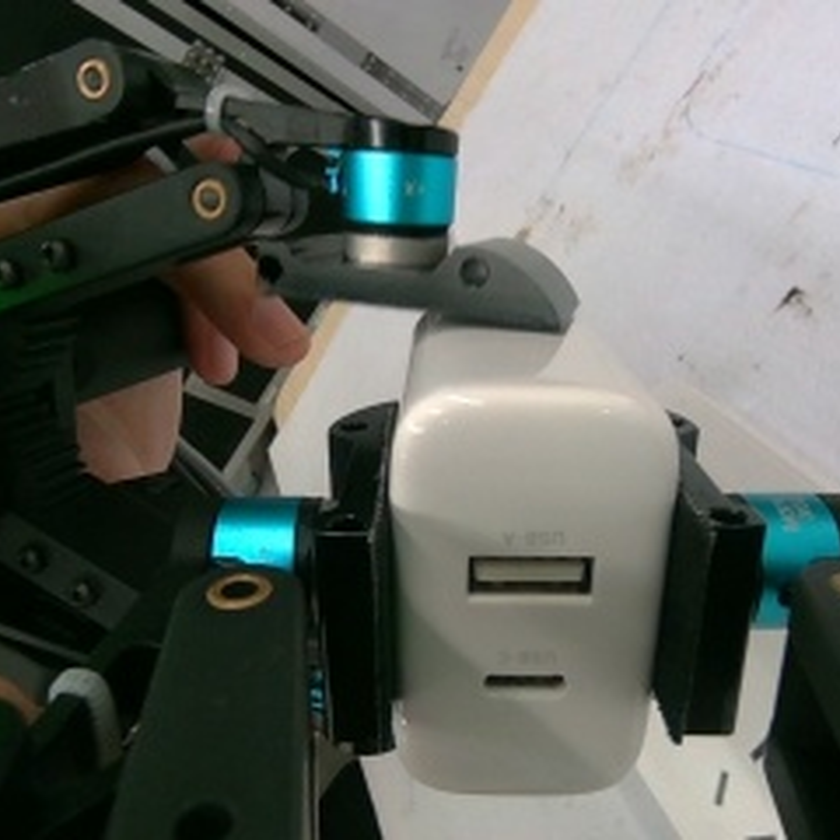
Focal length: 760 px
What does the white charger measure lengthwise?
approximately 5.6 centimeters
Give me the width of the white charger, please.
approximately 2.9 centimeters
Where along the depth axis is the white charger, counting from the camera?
approximately 7.9 centimeters
